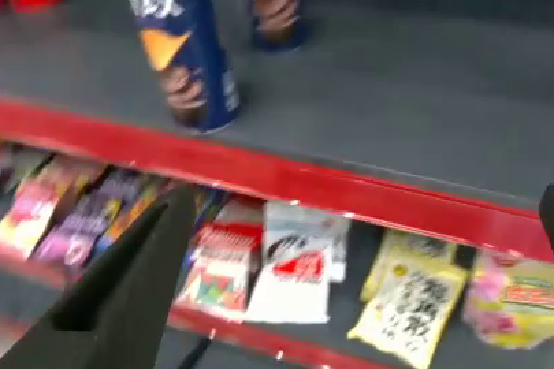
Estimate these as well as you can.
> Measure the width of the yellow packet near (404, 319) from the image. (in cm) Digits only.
11.6
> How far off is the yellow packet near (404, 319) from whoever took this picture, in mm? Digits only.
707
